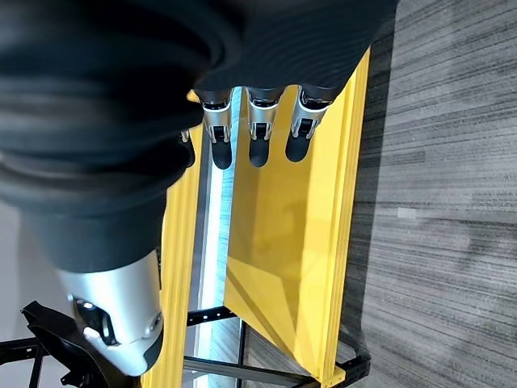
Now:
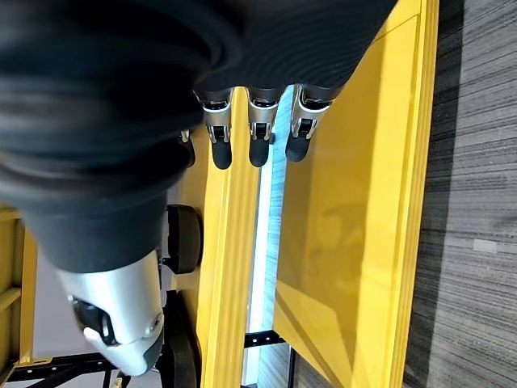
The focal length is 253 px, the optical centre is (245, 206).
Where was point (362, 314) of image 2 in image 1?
[304, 278]
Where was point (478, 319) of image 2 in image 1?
[401, 277]
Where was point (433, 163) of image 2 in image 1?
[366, 142]
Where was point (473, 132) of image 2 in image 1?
[400, 112]
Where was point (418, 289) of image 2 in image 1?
[352, 256]
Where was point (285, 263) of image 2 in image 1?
[235, 240]
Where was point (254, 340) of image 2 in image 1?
[205, 317]
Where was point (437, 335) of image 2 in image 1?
[368, 295]
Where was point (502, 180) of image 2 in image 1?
[422, 155]
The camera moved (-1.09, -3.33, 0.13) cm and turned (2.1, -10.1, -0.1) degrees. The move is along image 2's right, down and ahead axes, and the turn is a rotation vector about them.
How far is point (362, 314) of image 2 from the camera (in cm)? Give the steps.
Same point in image 1: (304, 278)
Lens distortion: small
With the camera's turn undone = (304, 278) rotated by (-2.1, 10.1, 0.1) degrees = (354, 293)
Disparity in y = 293 - 314 = -21 px
Pixels from centre = 293 - 206 = 87 px
Depth = (focal length * move down - pixels from centre * move ahead) / disparity = (253 * (-3.33) - 87 * 0.13) / (-21) = (-842.49 - 11.31) / (-21) = -853.8 / (-21) = 40.7 cm
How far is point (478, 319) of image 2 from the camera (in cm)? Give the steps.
Same point in image 1: (401, 277)
Lens distortion: small
With the camera's turn undone = (401, 277) rotated by (-2.1, 10.1, 0.1) degrees = (473, 298)
Disparity in y = 298 - 319 = -21 px
Pixels from centre = 298 - 206 = 92 px
Depth = (focal length * move down - pixels from centre * move ahead) / disparity = (253 * (-3.33) - 92 * 0.13) / (-21) = (-842.49 - 11.96) / (-21) = -854.45 / (-21) = 40.7 cm
